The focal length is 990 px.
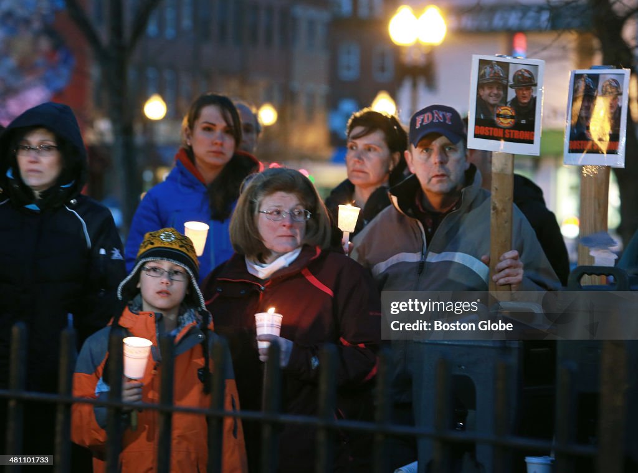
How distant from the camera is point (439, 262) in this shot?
4.64m

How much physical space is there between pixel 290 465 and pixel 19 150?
1974mm

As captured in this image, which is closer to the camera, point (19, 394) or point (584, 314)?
point (19, 394)

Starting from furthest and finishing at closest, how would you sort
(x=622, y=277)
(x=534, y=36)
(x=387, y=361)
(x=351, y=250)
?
(x=534, y=36) > (x=351, y=250) > (x=622, y=277) > (x=387, y=361)

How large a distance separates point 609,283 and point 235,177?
2.38 metres

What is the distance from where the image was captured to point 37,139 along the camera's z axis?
4.71 metres

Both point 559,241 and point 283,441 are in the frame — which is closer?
point 283,441

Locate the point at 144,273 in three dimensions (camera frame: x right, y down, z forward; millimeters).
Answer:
(-758, 163, 4301)

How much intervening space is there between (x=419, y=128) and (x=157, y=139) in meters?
43.3

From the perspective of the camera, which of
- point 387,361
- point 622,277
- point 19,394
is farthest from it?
point 622,277

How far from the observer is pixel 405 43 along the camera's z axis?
15242 mm

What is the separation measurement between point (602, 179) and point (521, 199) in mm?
1148

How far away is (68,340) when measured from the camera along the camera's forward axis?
2.97m

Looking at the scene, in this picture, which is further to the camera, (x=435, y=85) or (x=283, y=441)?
(x=435, y=85)

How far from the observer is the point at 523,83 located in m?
4.37

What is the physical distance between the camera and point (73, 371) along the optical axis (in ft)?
14.4

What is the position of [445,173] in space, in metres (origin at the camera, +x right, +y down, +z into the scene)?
(0.62, -0.31, 4.88)

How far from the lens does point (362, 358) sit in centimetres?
408

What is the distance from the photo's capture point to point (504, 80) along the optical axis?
4.36 meters

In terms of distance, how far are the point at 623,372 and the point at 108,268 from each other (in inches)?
114

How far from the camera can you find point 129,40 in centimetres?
1285

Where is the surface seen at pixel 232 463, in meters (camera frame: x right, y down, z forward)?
(-0.35, 0.91, 3.97)

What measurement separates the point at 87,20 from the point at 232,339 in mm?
9908
